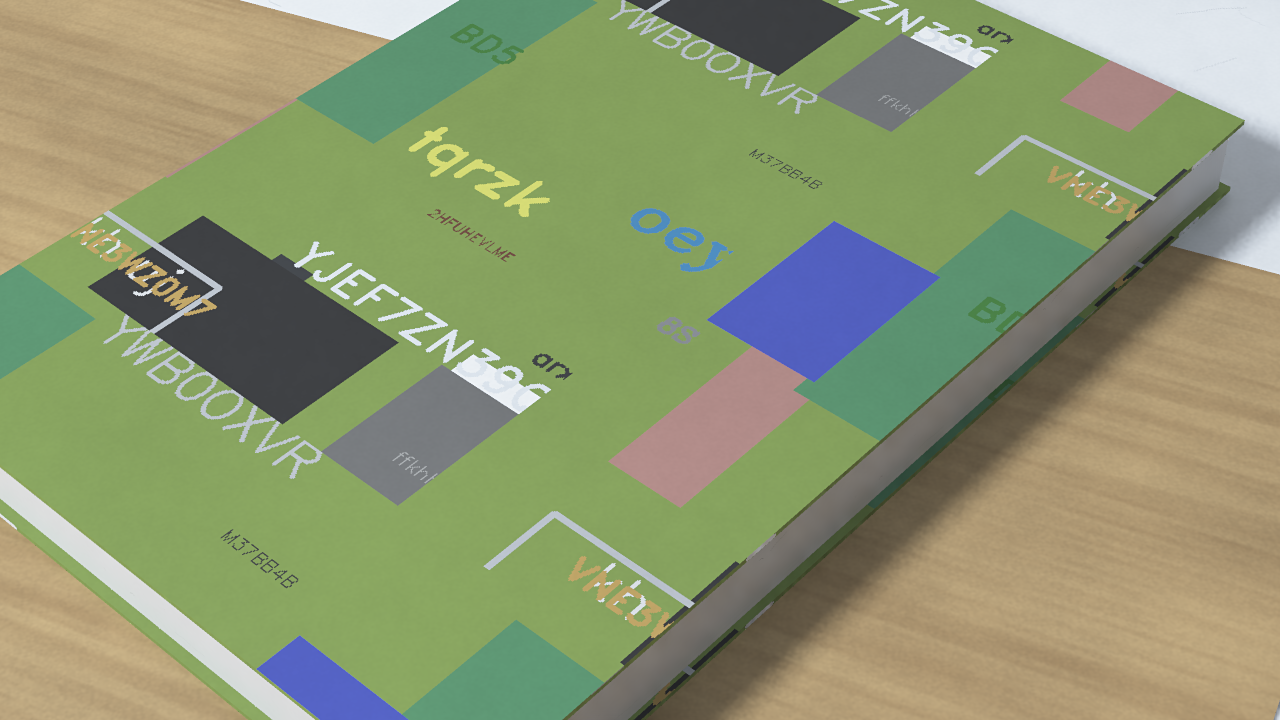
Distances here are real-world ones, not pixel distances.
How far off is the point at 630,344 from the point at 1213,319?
106mm

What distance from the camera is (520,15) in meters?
0.425

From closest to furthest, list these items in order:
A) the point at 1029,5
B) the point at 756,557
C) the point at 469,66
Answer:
the point at 756,557, the point at 469,66, the point at 1029,5

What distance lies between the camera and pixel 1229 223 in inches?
15.74

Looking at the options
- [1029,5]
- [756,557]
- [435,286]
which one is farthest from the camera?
[1029,5]

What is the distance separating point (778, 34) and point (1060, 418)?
0.102m

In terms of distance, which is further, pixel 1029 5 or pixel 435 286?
pixel 1029 5

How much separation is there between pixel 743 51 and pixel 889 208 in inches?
2.13

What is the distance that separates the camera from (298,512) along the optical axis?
1.077 ft

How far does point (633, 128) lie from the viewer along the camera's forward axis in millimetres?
397

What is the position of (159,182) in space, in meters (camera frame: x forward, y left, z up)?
(0.388, 0.087, 0.032)

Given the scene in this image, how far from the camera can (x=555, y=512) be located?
327 mm

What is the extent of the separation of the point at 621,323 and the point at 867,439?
0.157 ft

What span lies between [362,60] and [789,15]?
0.275ft

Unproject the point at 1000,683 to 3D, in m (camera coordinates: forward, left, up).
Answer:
(0.322, -0.054, -0.049)

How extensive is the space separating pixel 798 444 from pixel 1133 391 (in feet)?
0.221

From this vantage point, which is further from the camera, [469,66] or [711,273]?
[469,66]

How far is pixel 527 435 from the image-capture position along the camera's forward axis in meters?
0.339

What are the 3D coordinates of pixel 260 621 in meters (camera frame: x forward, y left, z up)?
(0.313, 0.055, -0.038)

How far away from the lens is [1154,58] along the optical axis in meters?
0.438

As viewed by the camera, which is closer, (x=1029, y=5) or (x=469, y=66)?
(x=469, y=66)

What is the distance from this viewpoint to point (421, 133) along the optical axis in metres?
0.397

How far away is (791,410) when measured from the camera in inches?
13.47
